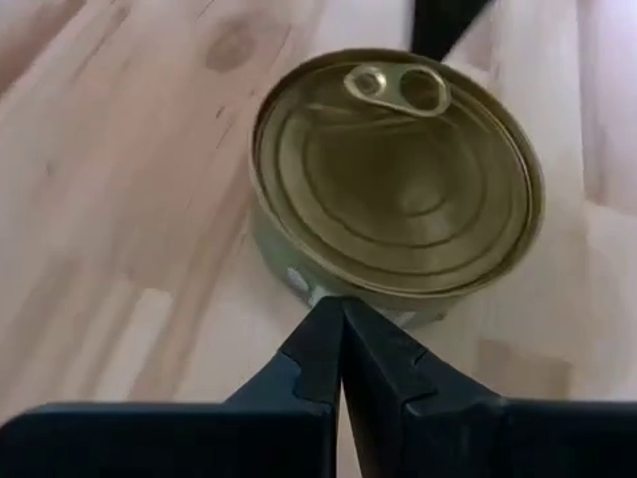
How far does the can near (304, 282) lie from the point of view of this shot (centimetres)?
12.4 centimetres
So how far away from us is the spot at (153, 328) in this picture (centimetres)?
12.3 centimetres
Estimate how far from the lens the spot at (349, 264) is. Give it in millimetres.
112 millimetres
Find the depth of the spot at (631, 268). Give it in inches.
6.4 inches
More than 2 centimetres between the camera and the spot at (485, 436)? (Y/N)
Y
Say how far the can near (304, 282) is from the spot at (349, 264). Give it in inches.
0.7 inches
